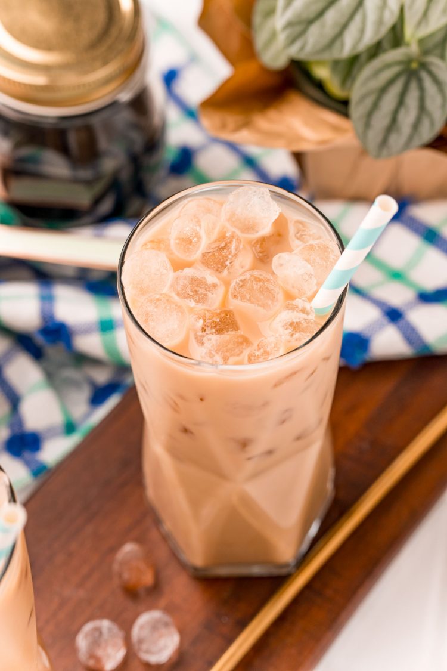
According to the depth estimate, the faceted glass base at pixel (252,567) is 544 mm from the camera.
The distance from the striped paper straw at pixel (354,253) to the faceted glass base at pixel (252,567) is 183 mm.
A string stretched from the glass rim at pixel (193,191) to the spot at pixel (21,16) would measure 149 mm.
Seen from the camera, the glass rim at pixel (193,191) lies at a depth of 478 mm.
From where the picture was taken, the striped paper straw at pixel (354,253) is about 416 mm away.
